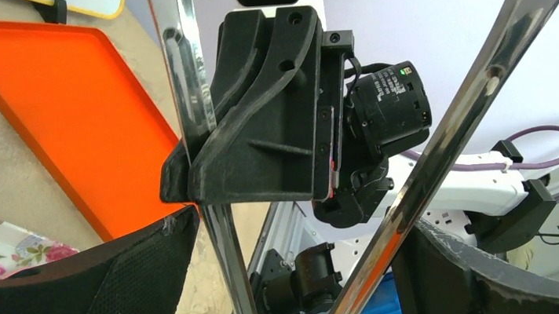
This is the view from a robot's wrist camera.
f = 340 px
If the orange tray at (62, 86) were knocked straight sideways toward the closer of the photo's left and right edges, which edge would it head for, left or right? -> Left.
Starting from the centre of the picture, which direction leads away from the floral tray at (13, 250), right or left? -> Right.
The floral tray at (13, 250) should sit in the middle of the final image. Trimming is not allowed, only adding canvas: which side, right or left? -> Left.
